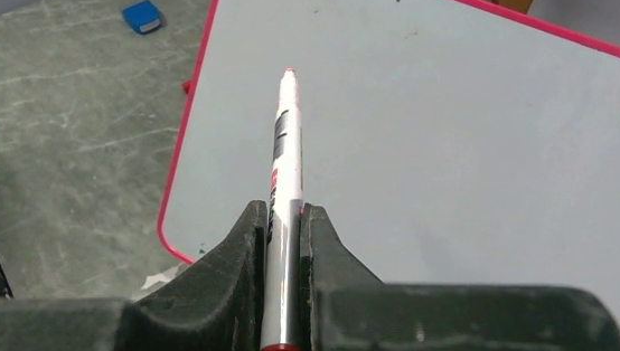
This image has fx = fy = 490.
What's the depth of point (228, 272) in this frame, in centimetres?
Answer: Depth: 9.4 cm.
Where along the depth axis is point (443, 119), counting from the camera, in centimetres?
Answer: 33.0 cm.
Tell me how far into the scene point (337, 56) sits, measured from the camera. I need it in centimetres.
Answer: Maybe 34.9 cm.
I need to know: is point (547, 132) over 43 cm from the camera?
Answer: no
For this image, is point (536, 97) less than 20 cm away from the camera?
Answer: no
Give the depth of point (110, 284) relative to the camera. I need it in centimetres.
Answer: Estimated at 47.8 cm.
